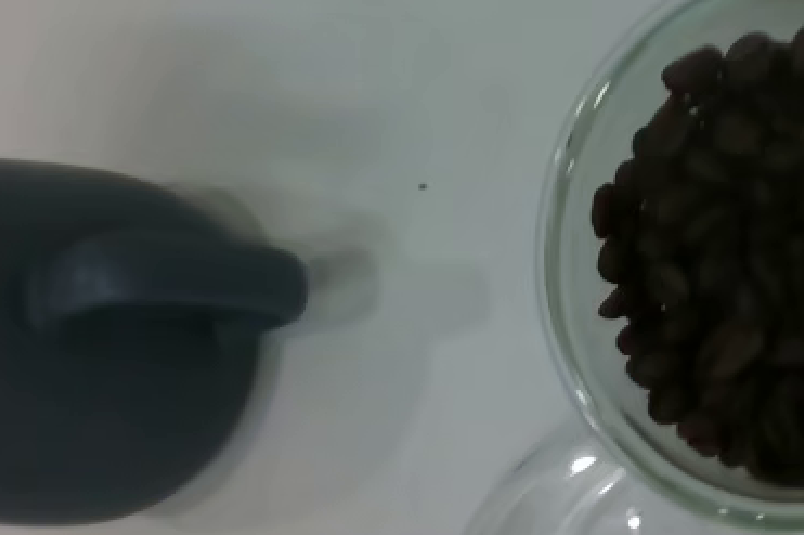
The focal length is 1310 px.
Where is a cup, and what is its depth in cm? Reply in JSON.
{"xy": [83, 315], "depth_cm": 29.5}
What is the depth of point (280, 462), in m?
0.341
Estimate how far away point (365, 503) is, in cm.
32.4
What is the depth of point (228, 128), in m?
0.376
